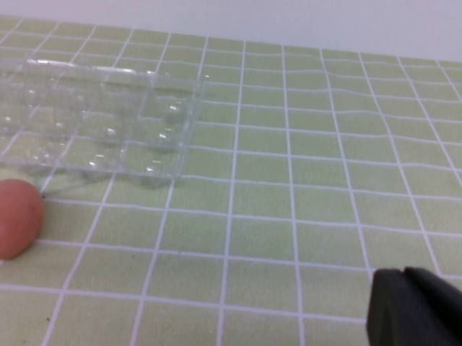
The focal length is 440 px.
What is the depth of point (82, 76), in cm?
46.5
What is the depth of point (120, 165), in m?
0.362
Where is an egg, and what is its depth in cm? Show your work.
Pixel: (22, 201)
Opposite edges: (22, 180), (22, 251)
Size in pixels = 251 - 180 = 71 px
Physical size ≈ 4.7 cm
Depth = focal length · physical size / size in pixels = 440 · 4.7 / 71 = 29.1 cm
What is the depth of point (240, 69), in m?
0.508
